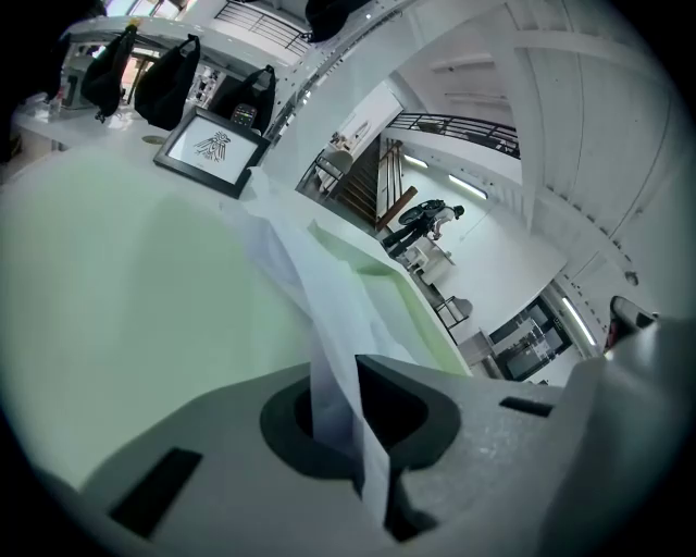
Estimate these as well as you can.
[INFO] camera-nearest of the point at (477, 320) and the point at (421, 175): The point at (477, 320).
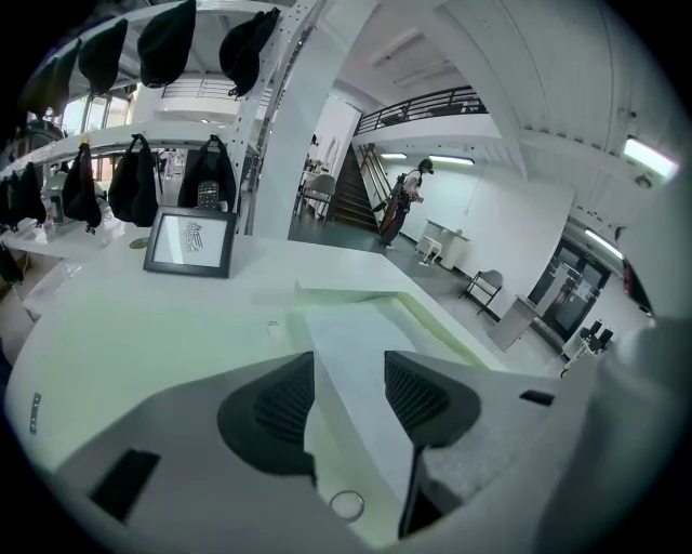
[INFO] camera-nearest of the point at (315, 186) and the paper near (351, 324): The paper near (351, 324).
